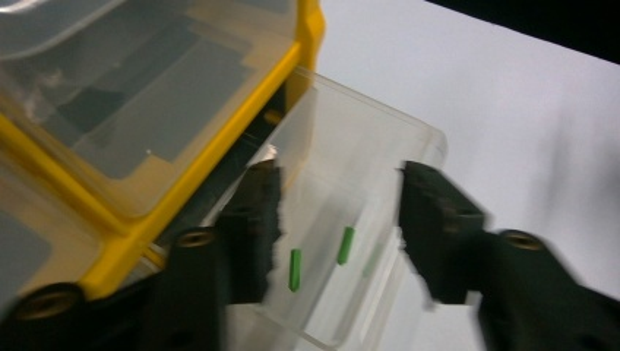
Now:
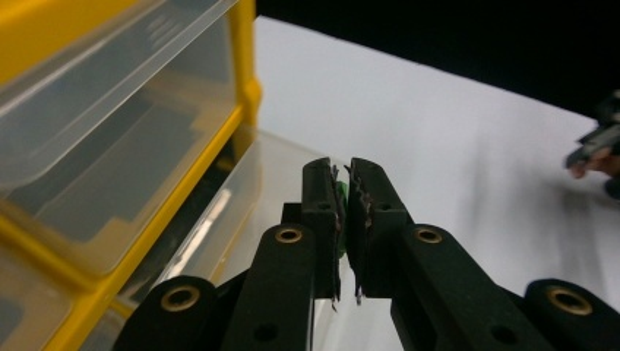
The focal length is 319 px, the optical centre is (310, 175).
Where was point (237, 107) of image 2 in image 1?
[295, 44]
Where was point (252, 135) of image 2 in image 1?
[308, 80]
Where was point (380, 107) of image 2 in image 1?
[445, 69]
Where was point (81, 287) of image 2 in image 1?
[113, 229]
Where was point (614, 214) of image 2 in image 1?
out of view
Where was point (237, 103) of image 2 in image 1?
[296, 39]
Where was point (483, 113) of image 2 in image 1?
[569, 82]
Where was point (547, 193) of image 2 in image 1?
out of view
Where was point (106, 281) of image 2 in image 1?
[141, 226]
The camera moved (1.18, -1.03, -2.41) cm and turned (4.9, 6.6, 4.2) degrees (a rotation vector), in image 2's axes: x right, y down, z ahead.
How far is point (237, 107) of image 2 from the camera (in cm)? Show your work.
In image 1: (295, 44)
Lens distortion: small
Corrected for the turn = (295, 44) rotated by (-4.9, -6.6, -4.2) degrees = (250, 76)
Parallax in y = 76 - 107 = -31 px
Pixels from centre = 76 - 175 = -99 px
Depth = (focal length × move down - pixels from centre × move ahead) / parallax = (319 × (-1.03) - (-99) × (-2.41)) / (-31) = (-328.57 - 238.59) / (-31) = -567.16 / (-31) = 18.3 cm
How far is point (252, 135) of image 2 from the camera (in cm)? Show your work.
In image 1: (308, 80)
Lens distortion: small
Corrected for the turn = (308, 80) rotated by (-4.9, -6.6, -4.2) degrees = (266, 110)
Parallax in y = 110 - 135 = -25 px
Pixels from centre = 110 - 175 = -65 px
Depth = (focal length × move down - pixels from centre × move ahead) / parallax = (319 × (-1.03) - (-65) × (-2.41)) / (-25) = (-328.57 - 156.65) / (-25) = -485.22 / (-25) = 19.4 cm
